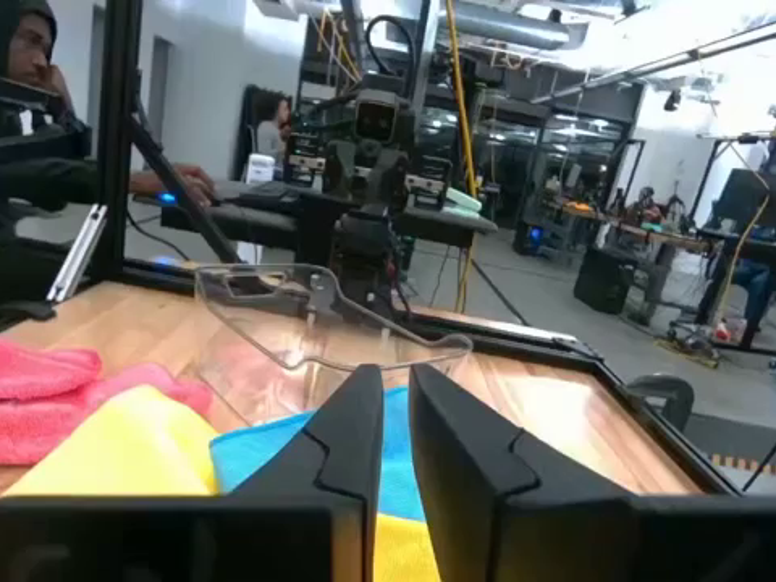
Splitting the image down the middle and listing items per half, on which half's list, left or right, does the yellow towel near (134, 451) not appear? right
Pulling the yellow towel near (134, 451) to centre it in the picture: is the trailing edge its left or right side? left
